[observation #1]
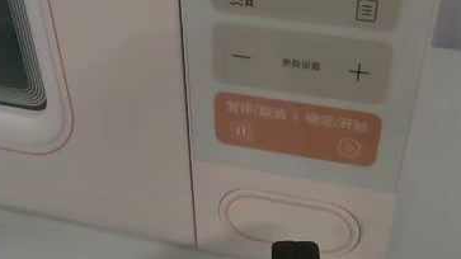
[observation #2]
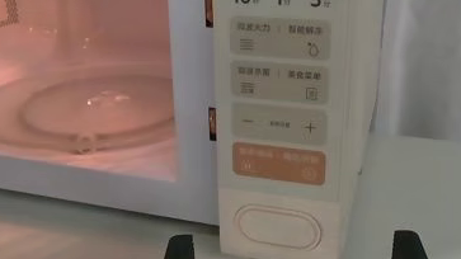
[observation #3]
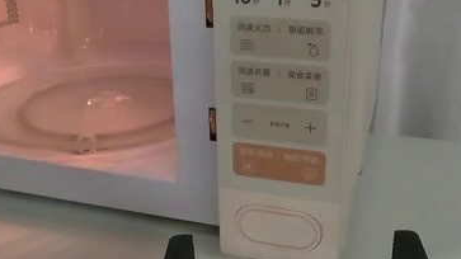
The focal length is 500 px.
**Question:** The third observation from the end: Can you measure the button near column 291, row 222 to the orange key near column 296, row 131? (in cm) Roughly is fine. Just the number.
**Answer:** 5

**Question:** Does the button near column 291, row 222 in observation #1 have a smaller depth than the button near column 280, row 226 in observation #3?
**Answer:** Yes

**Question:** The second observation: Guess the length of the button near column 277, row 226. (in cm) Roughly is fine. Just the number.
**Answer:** 6

